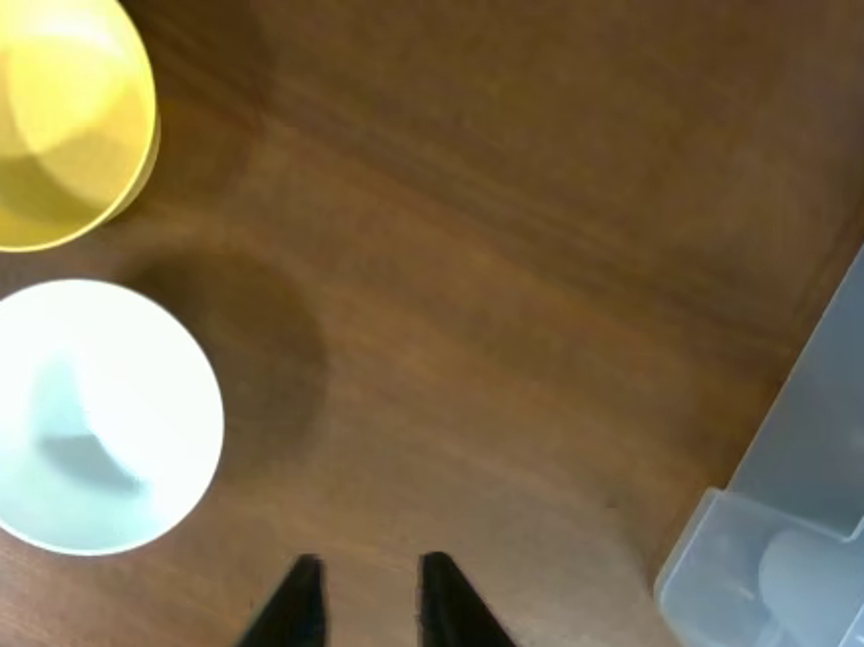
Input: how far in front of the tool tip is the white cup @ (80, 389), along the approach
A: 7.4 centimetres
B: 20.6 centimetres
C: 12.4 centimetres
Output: B
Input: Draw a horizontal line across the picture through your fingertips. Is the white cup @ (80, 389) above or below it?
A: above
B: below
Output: A
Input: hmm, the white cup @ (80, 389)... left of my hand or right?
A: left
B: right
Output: A
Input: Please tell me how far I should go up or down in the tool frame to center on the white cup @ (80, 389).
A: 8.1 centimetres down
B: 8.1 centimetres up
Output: A
